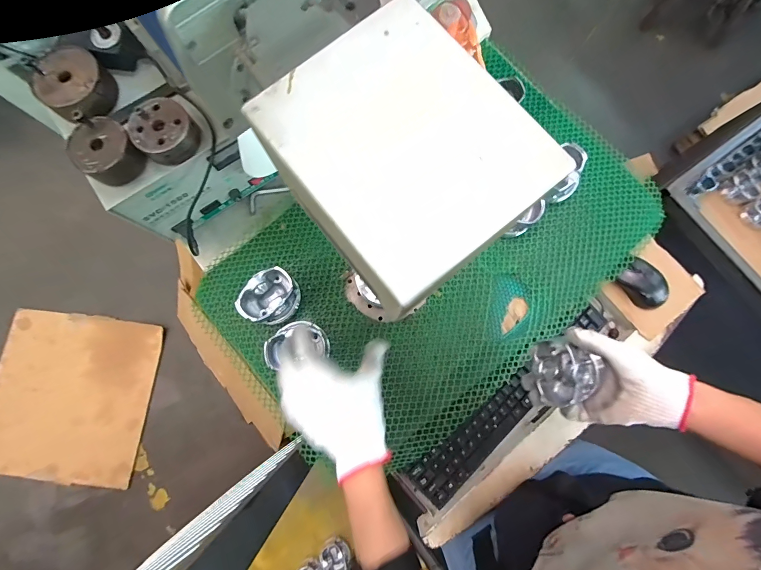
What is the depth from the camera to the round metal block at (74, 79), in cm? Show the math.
Opposite edges: (45, 54), (106, 115)
True span parallel to the image plane ~ 10.8 cm
Span in the image = sqrt((106 - 45)**2 + (115 - 54)**2) = 86 px
Focal length ~ 350 px
Distance from the camera = focal length * true span / span in the image = 350 * 10.8 / 86 = 44.0 cm
